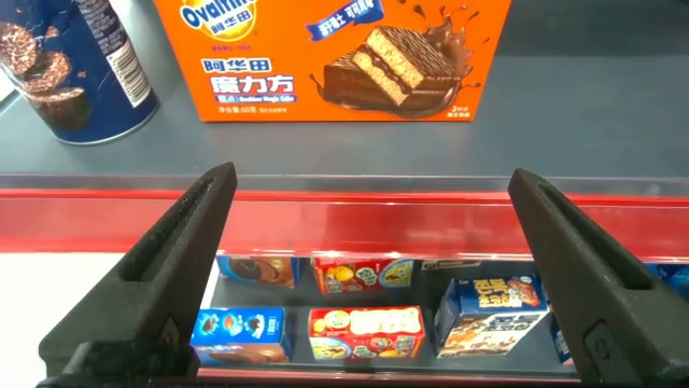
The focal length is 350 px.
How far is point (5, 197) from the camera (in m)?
0.196
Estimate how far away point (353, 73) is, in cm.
20.5
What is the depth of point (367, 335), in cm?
47.0
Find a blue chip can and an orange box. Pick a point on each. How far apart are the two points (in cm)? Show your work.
Blue chip can: pixel (72, 69), depth ~ 18.9 cm
Orange box: pixel (307, 59), depth ~ 20.1 cm
Gap across the image ~ 12.7 cm
Depth gap = 20.1 - 18.9 = 1.2 cm
Total distance = sqrt(gap across the image**2 + depth gap**2) = sqrt(12.7**2 + 1.2**2) = 12.8 cm
